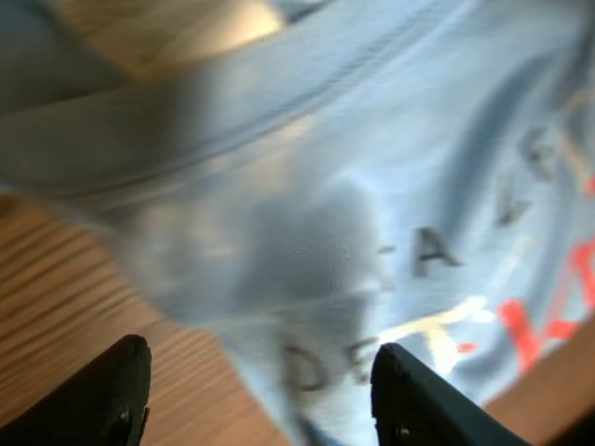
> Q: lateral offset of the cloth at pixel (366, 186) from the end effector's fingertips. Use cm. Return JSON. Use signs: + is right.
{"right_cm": 3.6}
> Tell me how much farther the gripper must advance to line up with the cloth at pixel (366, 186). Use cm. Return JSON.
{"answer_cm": 6.9}
